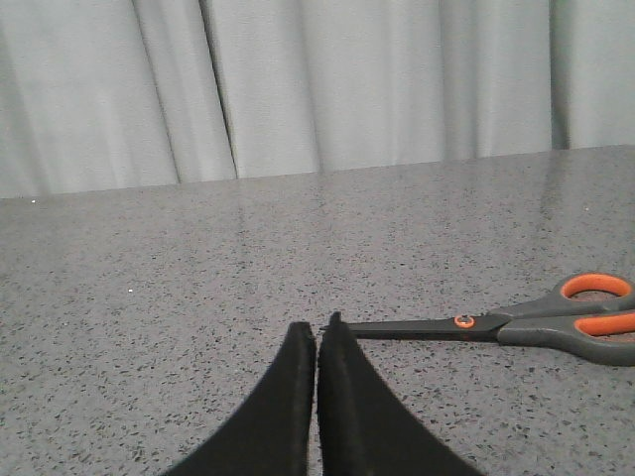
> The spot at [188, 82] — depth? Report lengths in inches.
The distance from the camera to the spot at [188, 82] is 22.1in.
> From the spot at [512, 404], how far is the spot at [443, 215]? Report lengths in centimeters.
A string stretched from the spot at [512, 404] to the spot at [443, 215] would measure 23.7cm.
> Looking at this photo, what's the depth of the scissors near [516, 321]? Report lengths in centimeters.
Relative to the camera, the scissors near [516, 321] sits at a depth of 26.9cm.
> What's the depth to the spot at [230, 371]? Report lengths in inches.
Looking through the camera, the spot at [230, 371] is about 10.3in away.
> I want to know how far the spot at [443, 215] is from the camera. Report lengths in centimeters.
From where the picture was taken, the spot at [443, 215] is about 44.5cm away.
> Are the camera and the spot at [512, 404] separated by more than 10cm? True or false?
true
